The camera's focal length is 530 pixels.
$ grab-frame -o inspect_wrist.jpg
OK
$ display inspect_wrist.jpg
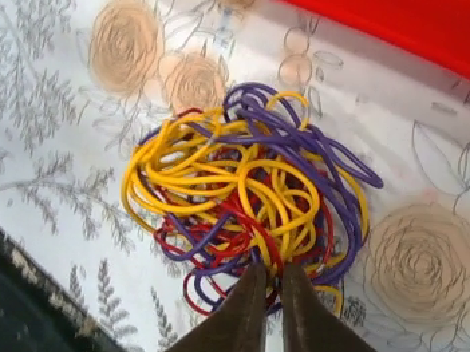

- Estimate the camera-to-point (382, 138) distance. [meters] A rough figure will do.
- The depth is 0.17 m.
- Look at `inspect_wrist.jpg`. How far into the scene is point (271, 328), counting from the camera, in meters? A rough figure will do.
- It's roughly 0.19 m from the lens.
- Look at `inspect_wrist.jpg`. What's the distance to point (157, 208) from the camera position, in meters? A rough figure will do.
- 0.16 m.
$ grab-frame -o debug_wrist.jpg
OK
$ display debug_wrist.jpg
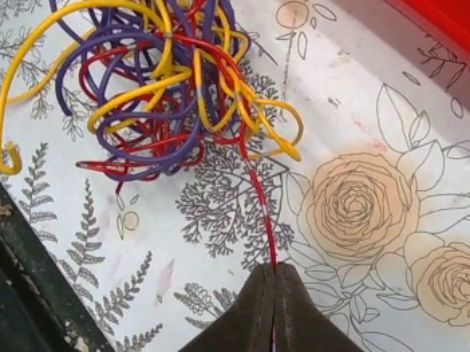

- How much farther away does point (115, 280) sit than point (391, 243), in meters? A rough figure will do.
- 0.04 m behind.
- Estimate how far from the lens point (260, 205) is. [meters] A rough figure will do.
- Point (260, 205) sits about 0.19 m away.
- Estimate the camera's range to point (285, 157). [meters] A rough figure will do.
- It's about 0.19 m away.
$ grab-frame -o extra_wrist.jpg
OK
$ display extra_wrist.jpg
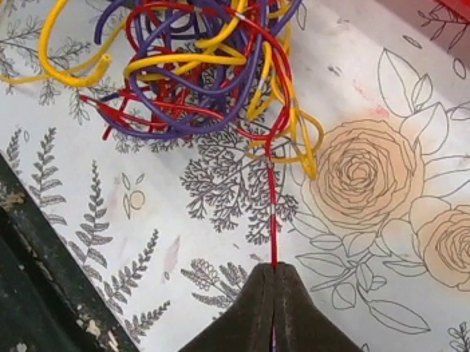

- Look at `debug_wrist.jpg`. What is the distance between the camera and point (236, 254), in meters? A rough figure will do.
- Somewhere near 0.19 m.
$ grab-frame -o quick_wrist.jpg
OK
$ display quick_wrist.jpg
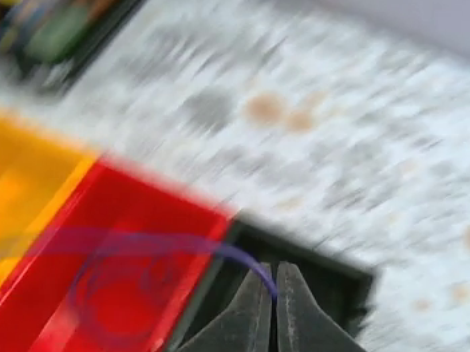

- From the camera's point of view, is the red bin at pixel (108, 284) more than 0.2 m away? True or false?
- true
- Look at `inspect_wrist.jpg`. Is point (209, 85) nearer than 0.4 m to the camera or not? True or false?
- true
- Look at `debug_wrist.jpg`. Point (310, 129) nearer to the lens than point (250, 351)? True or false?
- false
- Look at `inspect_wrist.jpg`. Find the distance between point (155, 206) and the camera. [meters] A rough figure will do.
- The depth is 0.16 m.
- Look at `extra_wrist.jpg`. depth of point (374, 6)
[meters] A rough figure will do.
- Estimated at 0.19 m.
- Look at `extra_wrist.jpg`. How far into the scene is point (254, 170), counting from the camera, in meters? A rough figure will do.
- Estimated at 0.20 m.
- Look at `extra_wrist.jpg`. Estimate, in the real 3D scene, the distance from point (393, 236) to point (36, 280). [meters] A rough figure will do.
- The distance is about 0.16 m.
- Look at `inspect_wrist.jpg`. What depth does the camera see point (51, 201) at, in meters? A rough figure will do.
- It's 0.25 m away.
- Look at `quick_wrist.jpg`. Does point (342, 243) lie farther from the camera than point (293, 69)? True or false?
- false
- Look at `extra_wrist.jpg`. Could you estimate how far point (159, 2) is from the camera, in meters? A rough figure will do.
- Approximately 0.16 m.
